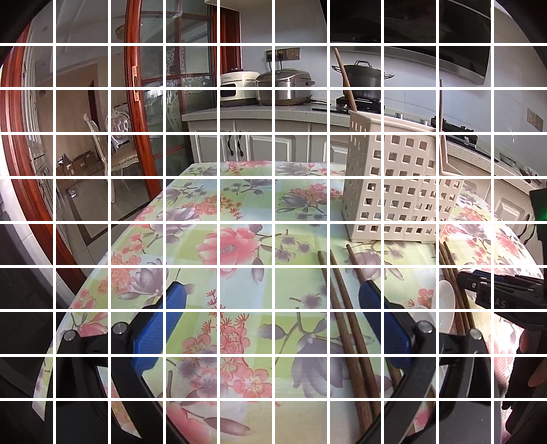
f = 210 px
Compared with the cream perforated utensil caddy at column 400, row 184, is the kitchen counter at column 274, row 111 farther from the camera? yes
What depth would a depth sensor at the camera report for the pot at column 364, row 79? 67.9 centimetres
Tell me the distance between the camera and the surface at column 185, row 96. 116.4 centimetres
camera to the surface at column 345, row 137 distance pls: 68.9 centimetres
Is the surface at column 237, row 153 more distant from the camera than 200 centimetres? no
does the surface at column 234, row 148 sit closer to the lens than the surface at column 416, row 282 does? no
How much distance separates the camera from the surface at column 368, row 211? 21.8 centimetres
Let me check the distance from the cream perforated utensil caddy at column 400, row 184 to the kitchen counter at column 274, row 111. 71.6 centimetres
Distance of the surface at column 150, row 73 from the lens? 85.9 centimetres
